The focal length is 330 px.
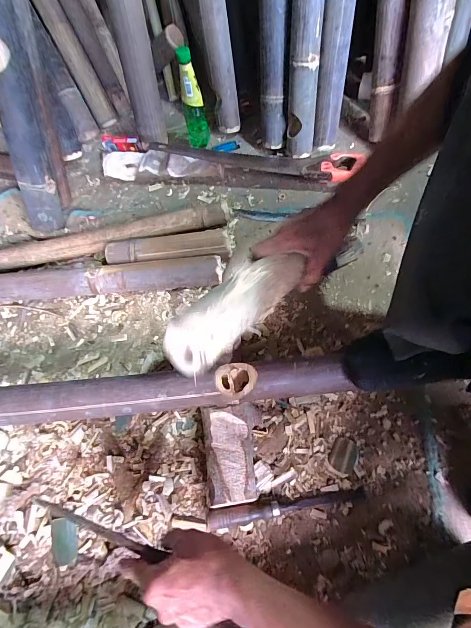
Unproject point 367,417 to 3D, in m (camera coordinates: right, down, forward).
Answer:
(0.223, 0.173, 0.542)

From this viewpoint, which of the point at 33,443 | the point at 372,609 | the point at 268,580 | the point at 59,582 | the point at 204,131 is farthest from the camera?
the point at 204,131

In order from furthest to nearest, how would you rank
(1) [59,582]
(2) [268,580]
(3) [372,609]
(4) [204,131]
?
(4) [204,131], (1) [59,582], (3) [372,609], (2) [268,580]

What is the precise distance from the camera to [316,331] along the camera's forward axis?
0.616m

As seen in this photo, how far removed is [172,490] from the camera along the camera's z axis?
517 millimetres

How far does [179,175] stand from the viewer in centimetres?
81.1

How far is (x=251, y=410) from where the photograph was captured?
0.527 metres

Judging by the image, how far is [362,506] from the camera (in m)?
0.481

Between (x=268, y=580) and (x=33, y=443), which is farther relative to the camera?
(x=33, y=443)

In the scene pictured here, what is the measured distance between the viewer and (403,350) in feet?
1.423

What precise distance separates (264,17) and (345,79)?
20.7 centimetres

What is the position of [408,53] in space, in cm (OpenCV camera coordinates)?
(35.4, -52.9, 66.9)

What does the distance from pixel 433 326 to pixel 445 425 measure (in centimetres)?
27.6

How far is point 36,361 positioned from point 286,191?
652mm

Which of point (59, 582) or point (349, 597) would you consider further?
point (59, 582)

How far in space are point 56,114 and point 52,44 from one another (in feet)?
0.559

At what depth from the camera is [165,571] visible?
13.30 inches

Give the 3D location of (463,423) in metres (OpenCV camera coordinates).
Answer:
(0.377, 0.181, 0.532)

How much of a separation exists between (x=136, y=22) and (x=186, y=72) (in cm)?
20.1

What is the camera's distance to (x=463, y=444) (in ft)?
1.686

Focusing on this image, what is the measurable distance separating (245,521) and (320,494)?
0.398ft

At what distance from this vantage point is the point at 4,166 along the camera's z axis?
2.768 ft

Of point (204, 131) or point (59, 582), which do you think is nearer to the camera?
point (59, 582)
